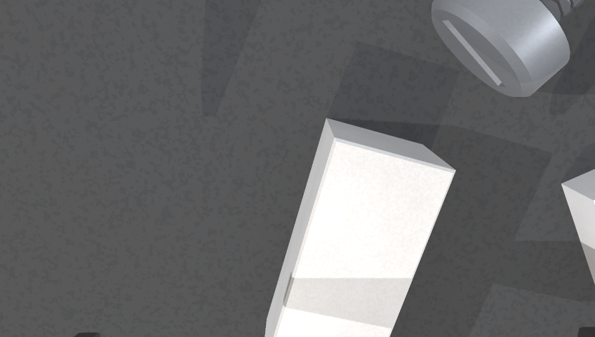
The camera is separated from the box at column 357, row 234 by 11.9 centimetres.
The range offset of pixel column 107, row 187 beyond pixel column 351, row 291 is 2.5 centimetres.
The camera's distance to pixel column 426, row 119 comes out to 14.3 centimetres.
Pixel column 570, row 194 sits 14.6 centimetres from the camera.
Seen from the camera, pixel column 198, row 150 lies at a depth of 14.6 centimetres.
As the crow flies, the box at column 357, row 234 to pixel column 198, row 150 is 6.3 centimetres.
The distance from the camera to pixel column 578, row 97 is 14.1 centimetres.
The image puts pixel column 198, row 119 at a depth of 14.3 centimetres.
